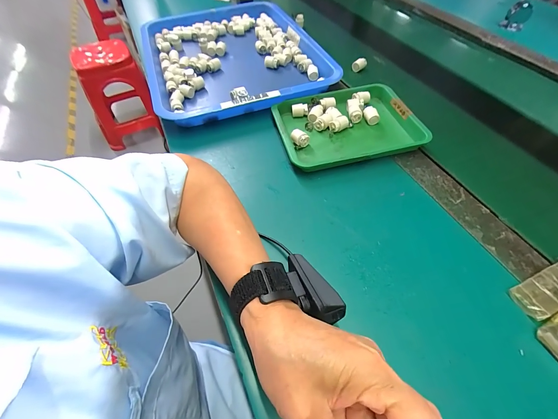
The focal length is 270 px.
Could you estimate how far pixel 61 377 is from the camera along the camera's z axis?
0.160m

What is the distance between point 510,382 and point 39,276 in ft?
1.228

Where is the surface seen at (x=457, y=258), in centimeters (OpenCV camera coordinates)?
(20.7, 5.6, 31.2)

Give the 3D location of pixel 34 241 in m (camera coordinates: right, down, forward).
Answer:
(-0.143, 0.019, 0.156)

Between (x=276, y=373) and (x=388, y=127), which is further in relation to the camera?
(x=388, y=127)

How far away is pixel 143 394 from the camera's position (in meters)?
0.208

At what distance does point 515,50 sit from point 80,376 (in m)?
0.925

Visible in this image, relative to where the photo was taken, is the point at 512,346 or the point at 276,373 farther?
the point at 512,346

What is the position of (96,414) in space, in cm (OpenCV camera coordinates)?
(-11.9, 13.3, 17.6)

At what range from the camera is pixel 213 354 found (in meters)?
0.433

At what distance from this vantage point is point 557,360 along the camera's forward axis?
0.814 ft

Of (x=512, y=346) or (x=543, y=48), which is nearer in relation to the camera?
(x=512, y=346)

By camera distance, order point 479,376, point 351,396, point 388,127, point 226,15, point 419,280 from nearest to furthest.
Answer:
point 351,396, point 479,376, point 419,280, point 388,127, point 226,15

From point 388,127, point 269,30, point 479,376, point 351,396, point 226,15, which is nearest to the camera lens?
point 351,396

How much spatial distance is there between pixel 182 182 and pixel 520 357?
14.31 inches

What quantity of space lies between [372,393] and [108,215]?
0.214m

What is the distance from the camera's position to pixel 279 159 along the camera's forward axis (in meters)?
0.404

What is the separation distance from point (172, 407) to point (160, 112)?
15.45 inches

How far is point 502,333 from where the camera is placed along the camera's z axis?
26.5cm

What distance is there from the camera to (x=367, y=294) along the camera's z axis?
29.0 centimetres

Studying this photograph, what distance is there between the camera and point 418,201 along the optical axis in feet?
1.180

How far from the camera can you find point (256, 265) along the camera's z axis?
219 mm

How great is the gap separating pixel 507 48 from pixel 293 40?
49.6 centimetres
